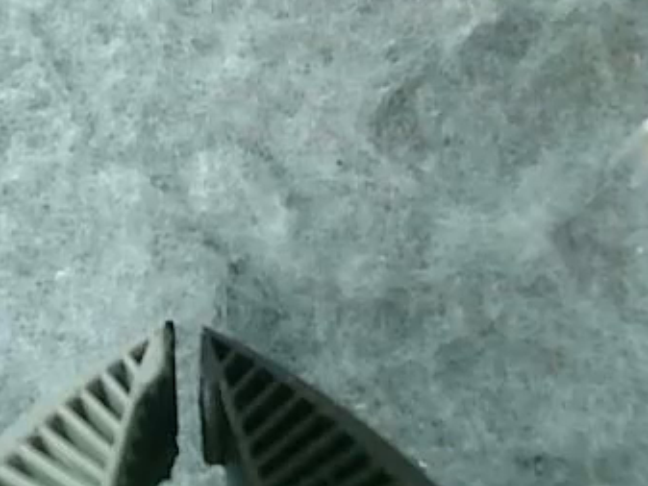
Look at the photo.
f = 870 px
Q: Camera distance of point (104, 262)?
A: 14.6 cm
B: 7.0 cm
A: A
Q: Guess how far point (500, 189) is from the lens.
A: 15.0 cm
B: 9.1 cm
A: A
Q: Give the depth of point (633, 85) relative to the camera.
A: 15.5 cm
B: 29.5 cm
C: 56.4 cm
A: A
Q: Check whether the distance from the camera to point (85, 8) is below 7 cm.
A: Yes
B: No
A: B
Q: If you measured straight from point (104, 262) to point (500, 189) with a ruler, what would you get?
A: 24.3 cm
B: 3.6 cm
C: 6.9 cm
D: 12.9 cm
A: C
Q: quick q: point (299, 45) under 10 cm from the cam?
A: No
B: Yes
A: A
